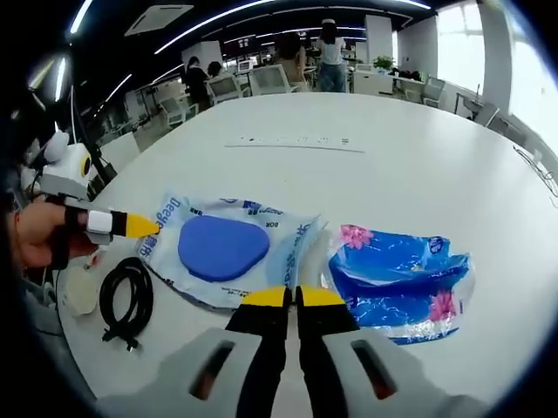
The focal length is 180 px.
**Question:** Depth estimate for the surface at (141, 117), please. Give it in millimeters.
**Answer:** Around 3645 millimeters.

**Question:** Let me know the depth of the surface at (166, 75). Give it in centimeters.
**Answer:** About 354.5 centimeters from the camera.

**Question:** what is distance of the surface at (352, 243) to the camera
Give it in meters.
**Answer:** About 0.168 meters from the camera.

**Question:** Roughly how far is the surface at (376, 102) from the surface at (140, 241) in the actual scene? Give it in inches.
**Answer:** About 32.0 inches apart.

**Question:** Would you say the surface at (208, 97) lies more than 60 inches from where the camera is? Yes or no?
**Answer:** Yes.

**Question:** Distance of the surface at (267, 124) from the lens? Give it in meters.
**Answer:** About 0.455 meters from the camera.

